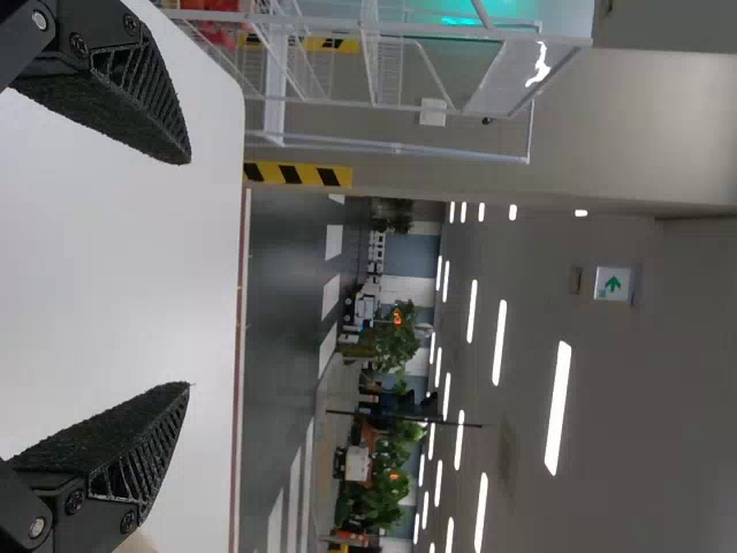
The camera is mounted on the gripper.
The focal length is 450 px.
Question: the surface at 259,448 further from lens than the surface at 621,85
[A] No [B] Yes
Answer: [B] Yes

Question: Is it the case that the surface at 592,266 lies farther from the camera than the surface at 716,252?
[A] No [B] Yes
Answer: [B] Yes

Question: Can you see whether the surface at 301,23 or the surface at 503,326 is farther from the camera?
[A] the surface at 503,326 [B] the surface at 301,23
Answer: [A] the surface at 503,326

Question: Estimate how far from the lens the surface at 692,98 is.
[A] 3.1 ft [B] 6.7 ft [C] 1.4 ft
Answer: [B] 6.7 ft

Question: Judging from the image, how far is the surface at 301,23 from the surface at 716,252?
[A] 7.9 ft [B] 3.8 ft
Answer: [A] 7.9 ft

